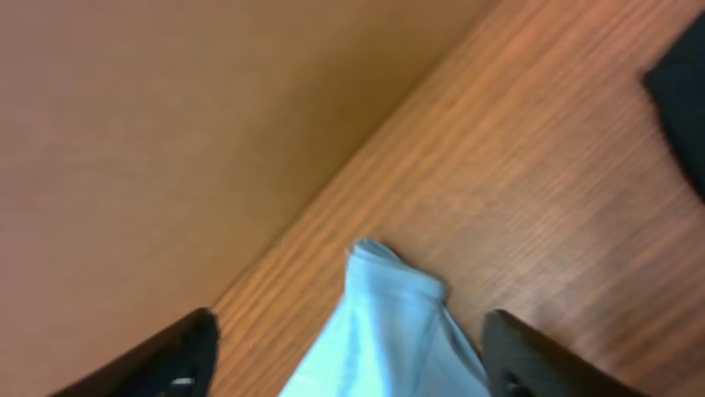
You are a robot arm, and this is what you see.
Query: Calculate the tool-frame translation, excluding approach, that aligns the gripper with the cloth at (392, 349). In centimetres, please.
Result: Right 2.0 cm, then down 6.2 cm
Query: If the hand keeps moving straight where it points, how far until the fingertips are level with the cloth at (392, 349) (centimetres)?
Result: 5.0 cm
